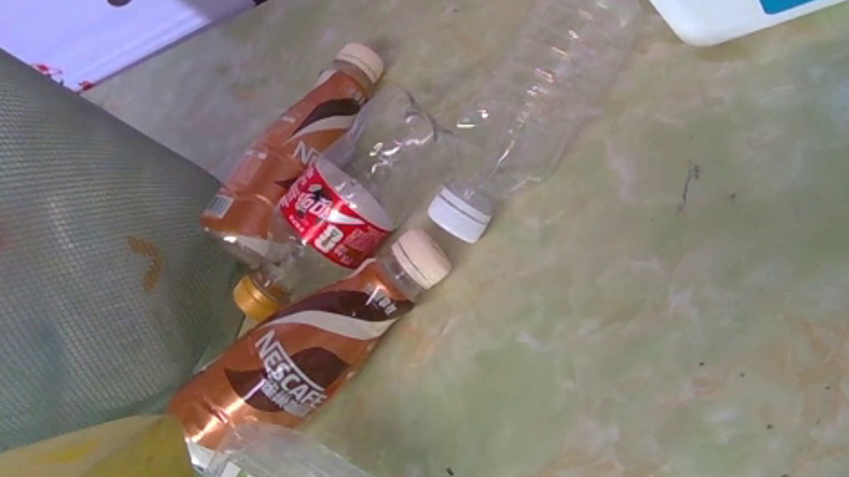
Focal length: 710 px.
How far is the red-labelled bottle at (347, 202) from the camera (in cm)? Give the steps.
Real span ≈ 15.8 cm
Edge pixels: (244, 311), (429, 116)
Span in the image = sqrt((429 - 244)^2 + (311 - 116)^2) = 269 px
Depth = focal length * real span / span in the image = 710 * 15.8 / 269 = 41.7 cm
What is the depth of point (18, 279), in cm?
35.4
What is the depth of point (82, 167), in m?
0.402
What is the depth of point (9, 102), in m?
0.371
